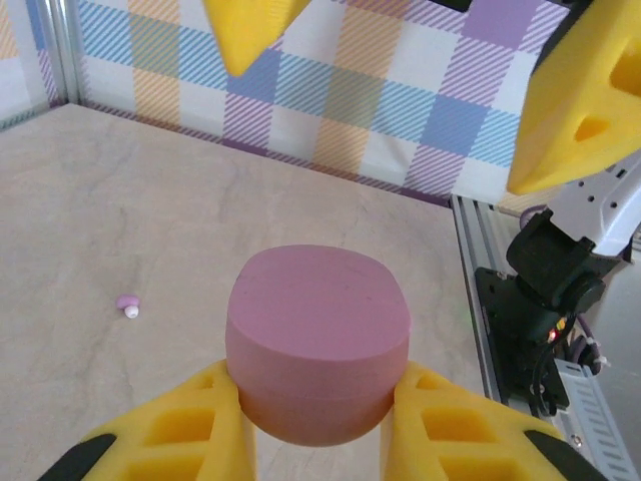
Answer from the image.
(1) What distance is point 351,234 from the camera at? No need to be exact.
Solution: 0.56 meters
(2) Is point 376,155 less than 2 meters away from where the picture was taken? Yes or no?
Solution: yes
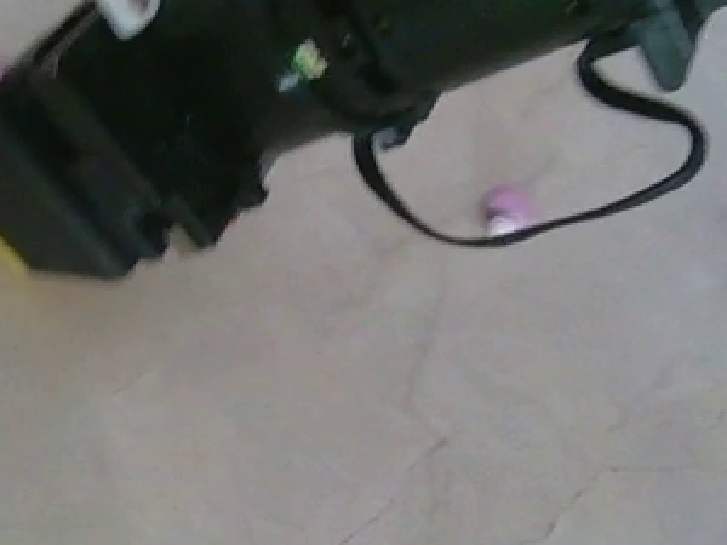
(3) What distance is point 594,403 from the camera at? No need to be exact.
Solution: 0.42 meters
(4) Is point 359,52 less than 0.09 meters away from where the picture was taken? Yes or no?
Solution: no
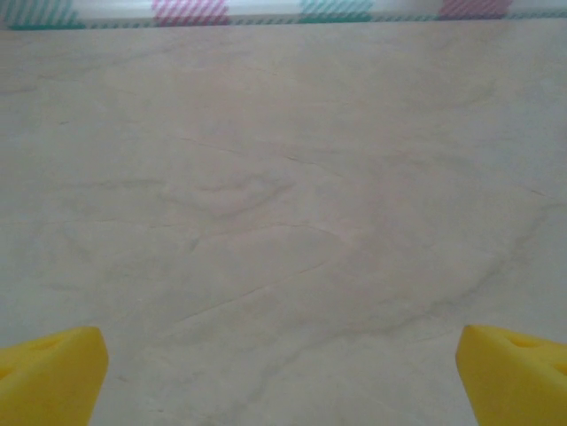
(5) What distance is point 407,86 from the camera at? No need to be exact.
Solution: 0.34 meters
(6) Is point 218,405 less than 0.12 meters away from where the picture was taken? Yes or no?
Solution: no
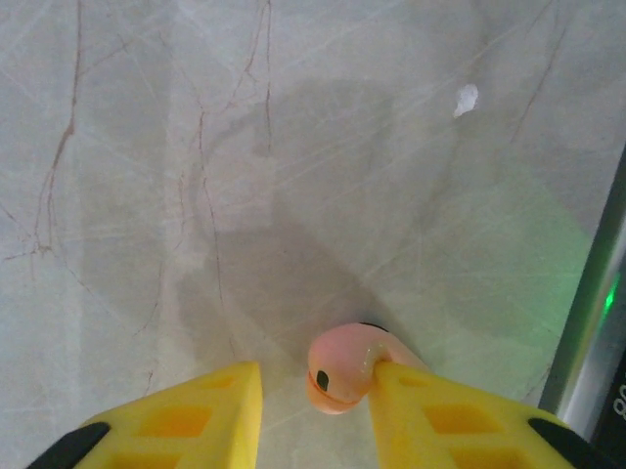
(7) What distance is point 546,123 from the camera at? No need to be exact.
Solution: 0.08 meters
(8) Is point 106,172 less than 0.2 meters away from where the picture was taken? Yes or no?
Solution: yes
